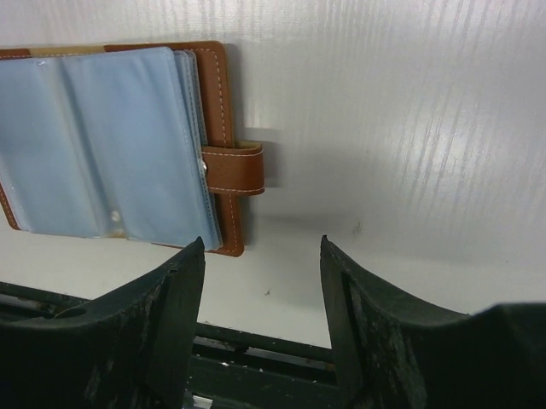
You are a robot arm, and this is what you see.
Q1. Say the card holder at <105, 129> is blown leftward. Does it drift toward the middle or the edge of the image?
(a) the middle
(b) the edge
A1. (b) the edge

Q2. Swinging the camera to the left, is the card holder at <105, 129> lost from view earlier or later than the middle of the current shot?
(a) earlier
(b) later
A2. (b) later

